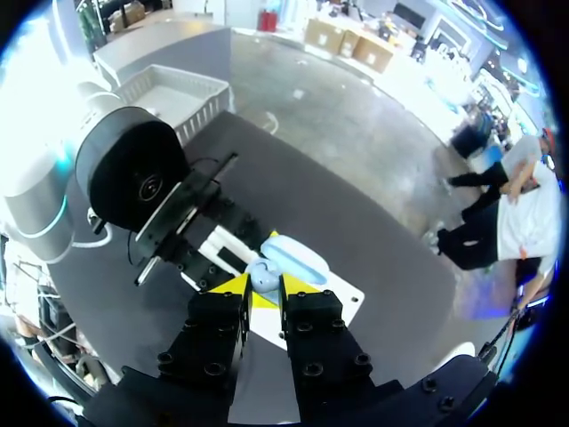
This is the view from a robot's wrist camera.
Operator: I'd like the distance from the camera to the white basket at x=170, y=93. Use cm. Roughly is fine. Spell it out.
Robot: Forty-two centimetres.
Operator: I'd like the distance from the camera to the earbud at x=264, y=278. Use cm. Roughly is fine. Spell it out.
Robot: Eleven centimetres.
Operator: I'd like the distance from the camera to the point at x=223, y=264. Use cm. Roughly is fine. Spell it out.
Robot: Twenty-nine centimetres.
